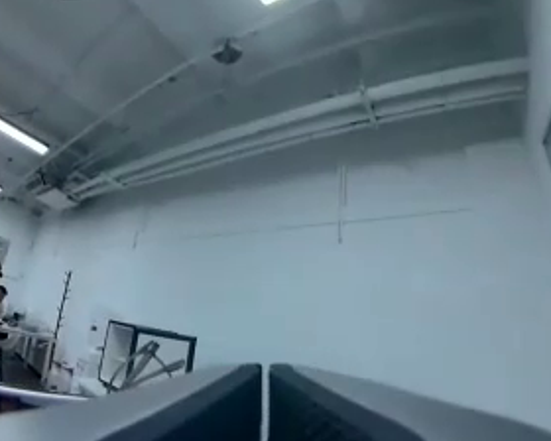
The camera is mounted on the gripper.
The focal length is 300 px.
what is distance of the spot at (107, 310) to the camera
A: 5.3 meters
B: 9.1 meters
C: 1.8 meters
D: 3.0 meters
D

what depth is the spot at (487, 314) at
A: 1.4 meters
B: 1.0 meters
A

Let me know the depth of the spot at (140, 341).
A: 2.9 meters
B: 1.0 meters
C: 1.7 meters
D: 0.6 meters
C

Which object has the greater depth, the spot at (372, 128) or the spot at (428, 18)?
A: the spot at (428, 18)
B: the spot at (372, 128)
B

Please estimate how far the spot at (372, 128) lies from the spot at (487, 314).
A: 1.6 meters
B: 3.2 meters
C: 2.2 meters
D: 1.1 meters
A

